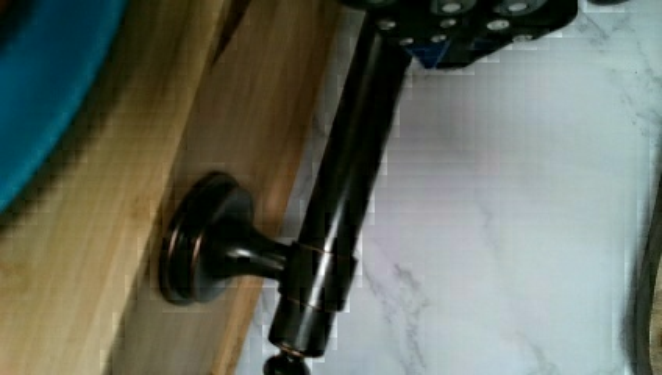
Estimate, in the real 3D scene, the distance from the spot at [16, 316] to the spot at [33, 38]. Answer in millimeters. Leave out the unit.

82

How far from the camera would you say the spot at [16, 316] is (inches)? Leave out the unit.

6

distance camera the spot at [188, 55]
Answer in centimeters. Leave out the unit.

14

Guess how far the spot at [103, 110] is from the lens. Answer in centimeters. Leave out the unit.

14

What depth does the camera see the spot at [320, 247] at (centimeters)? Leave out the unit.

16

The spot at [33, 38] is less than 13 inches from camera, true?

yes

